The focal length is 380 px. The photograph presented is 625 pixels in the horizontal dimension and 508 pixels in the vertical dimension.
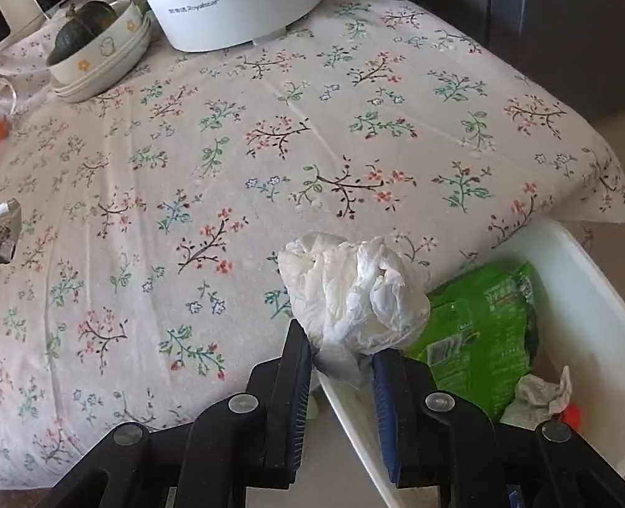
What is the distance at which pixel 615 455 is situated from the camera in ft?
0.626

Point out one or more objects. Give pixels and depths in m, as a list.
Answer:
- green packet (482, 337): 0.303 m
- crumpled white tissue (355, 296): 0.101 m

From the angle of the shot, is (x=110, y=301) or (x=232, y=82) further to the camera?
(x=232, y=82)

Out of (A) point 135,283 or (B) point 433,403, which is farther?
(A) point 135,283

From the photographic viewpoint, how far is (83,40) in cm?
37.6

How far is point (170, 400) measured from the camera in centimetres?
22.1

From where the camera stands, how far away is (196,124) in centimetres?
34.4

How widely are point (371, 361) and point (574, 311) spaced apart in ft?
0.900

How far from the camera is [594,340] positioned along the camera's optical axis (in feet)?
0.841

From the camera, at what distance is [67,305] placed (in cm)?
27.9

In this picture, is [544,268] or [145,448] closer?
[145,448]

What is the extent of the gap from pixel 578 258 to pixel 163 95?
44.5 centimetres

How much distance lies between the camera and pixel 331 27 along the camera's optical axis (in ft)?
1.244

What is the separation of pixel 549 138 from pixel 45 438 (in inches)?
18.26

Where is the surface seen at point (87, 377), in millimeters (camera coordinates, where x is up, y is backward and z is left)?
(-94, -242, 170)

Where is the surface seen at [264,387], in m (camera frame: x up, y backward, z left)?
(-0.032, -0.089, 0.012)

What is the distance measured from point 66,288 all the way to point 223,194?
0.169m

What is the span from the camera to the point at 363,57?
0.338 metres
